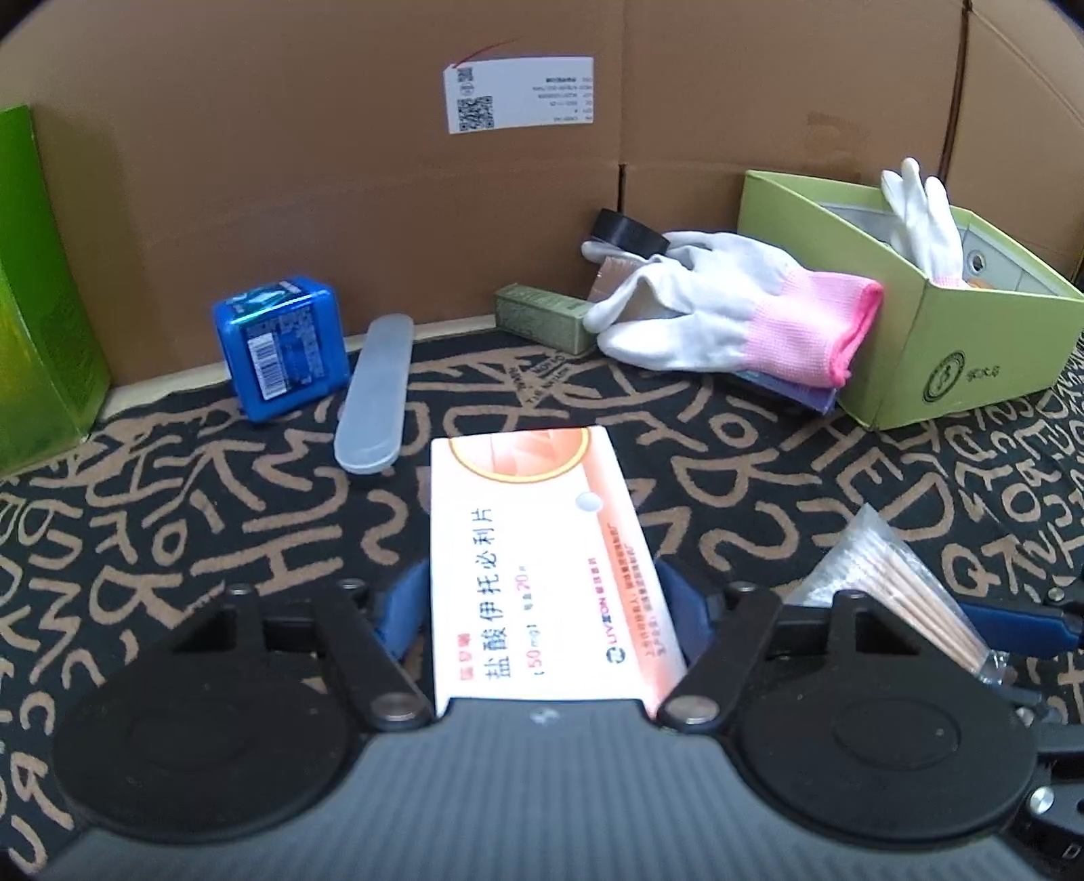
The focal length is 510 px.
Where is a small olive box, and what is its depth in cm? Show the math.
Location: (543, 316)
Edge pixels: (538, 342), (552, 292)
Size in the image = sqrt((552 - 538)**2 + (342 - 292)**2) = 52 px
Actual size ~ 3.0 cm
Distance = focal length * actual size / size in the image = 510 * 3.0 / 52 = 29.4 cm
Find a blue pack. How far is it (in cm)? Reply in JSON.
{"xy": [280, 335], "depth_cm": 20.7}
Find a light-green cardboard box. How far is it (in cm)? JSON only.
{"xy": [942, 350], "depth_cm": 18.8}
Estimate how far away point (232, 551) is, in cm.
16.6
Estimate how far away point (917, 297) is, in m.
0.170
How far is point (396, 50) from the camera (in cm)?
19.0
